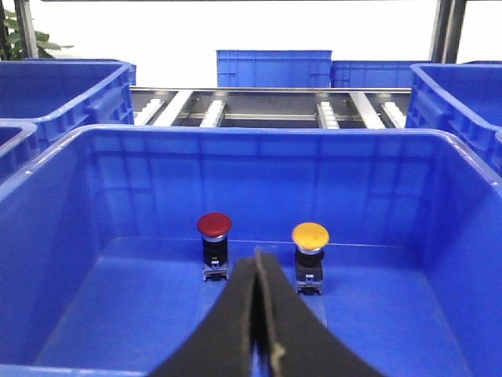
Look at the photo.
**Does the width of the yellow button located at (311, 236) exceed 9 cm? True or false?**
False.

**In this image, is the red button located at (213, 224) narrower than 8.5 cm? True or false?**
True.

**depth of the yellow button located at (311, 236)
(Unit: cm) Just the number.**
41.0

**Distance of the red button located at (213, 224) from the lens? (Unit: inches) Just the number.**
16.9

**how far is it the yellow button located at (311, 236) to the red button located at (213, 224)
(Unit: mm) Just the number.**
107

